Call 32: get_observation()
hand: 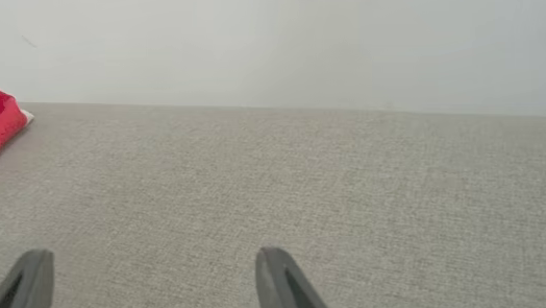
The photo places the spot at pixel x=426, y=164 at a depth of 30.0 centimetres.
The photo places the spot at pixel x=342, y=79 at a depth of 52.5 centimetres.
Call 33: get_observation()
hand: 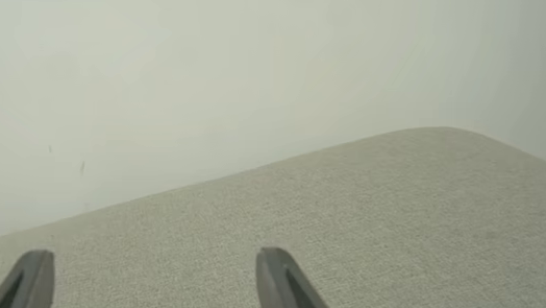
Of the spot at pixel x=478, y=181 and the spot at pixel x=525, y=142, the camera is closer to the spot at pixel x=478, y=181.
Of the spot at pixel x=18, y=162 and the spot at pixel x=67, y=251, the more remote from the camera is the spot at pixel x=18, y=162.
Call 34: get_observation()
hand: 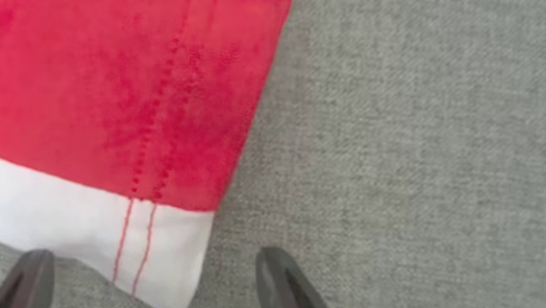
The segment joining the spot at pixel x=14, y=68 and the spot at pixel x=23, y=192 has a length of 2.7 centimetres.
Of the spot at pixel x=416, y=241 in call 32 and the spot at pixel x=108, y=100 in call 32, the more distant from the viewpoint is the spot at pixel x=108, y=100 in call 32.
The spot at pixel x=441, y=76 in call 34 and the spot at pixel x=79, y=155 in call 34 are 7.7 centimetres apart.
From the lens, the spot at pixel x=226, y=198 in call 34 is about 10.6 centimetres away.
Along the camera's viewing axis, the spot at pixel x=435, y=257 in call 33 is 36.6 centimetres out.
